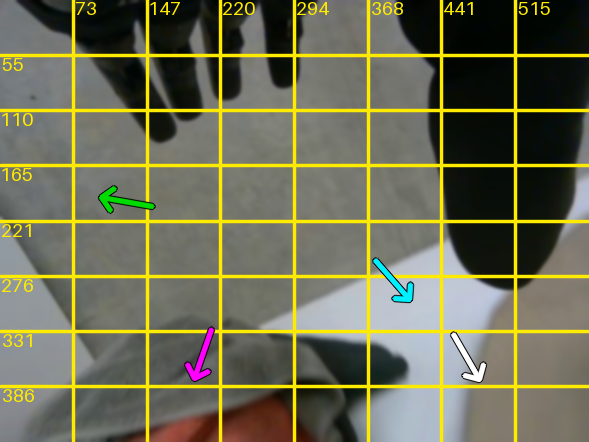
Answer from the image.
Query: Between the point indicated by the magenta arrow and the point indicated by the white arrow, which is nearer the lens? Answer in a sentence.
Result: Of the point indicated by the white arrow and the point indicated by the magenta arrow, the one in front from the camera's view is the point indicated by the magenta arrow.
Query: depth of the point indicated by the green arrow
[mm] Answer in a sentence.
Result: The point indicated by the green arrow appears at a camera distance of 554 mm.
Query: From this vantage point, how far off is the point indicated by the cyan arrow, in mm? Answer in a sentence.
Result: The image puts the point indicated by the cyan arrow at a depth of 522 mm.
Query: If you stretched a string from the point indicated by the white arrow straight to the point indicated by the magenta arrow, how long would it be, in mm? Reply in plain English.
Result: Straight-line distance, the point indicated by the white arrow to the point indicated by the magenta arrow: 263 mm.
